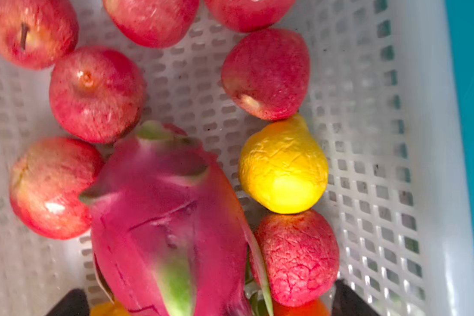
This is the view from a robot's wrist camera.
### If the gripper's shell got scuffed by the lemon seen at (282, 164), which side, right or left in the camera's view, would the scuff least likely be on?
left

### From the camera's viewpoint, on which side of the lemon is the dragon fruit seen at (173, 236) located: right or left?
left

